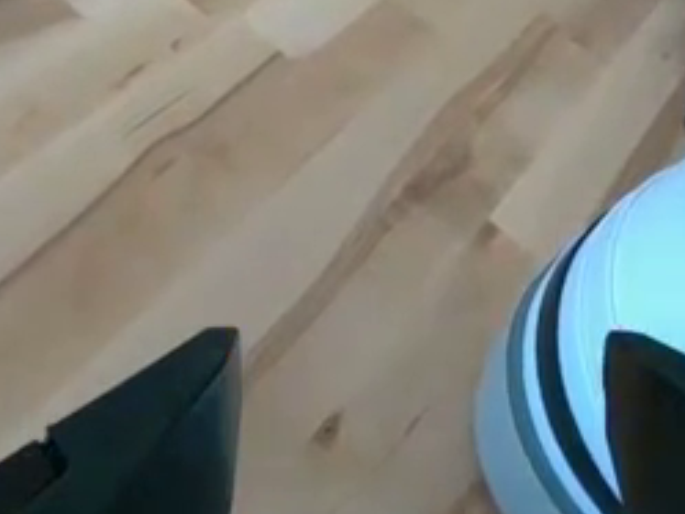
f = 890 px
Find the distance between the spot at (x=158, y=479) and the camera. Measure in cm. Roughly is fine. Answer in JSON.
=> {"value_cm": 7}
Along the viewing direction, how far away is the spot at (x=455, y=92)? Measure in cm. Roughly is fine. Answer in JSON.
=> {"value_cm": 51}
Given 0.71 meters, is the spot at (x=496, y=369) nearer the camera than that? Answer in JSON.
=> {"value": true}
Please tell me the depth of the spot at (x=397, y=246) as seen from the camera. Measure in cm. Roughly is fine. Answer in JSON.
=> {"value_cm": 44}
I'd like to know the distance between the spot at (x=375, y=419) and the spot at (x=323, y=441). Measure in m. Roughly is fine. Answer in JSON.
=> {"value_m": 0.03}
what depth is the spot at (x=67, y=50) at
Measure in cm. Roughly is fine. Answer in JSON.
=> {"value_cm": 43}
